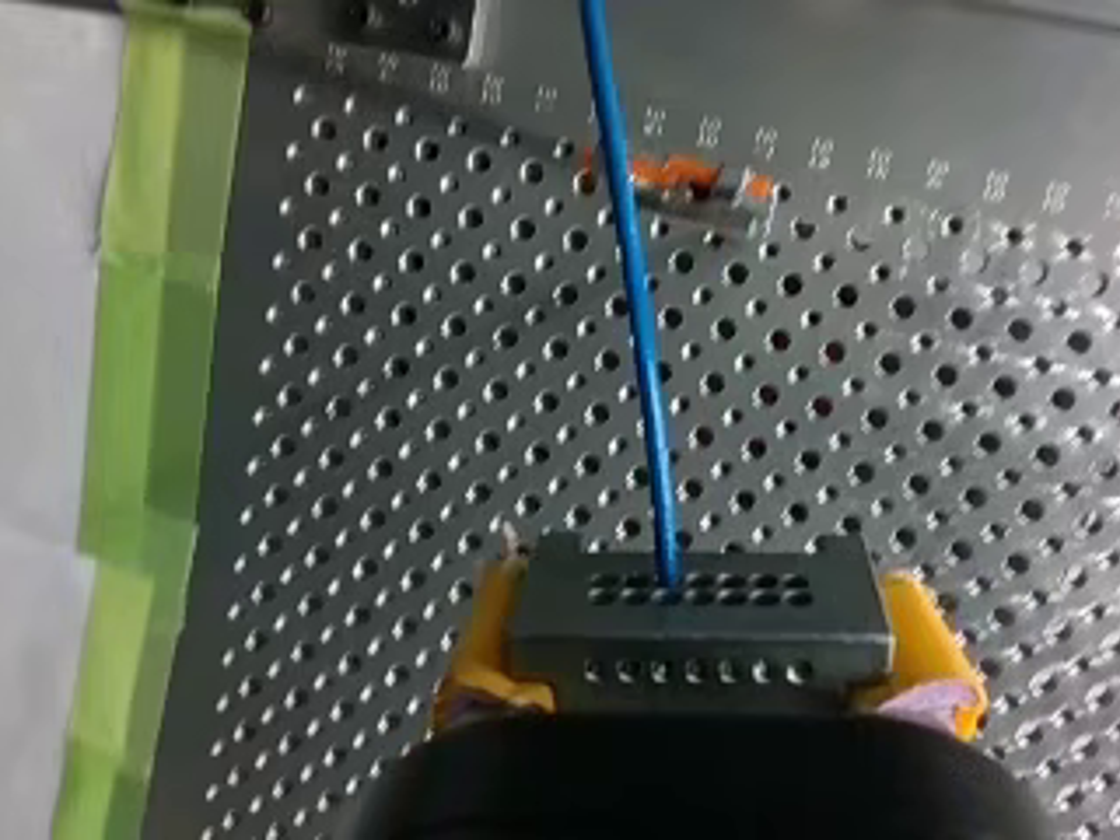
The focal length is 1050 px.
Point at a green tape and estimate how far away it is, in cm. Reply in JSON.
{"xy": [183, 47], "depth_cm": 39.2}
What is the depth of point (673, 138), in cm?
37.1
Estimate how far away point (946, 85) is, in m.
0.355
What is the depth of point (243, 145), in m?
0.395
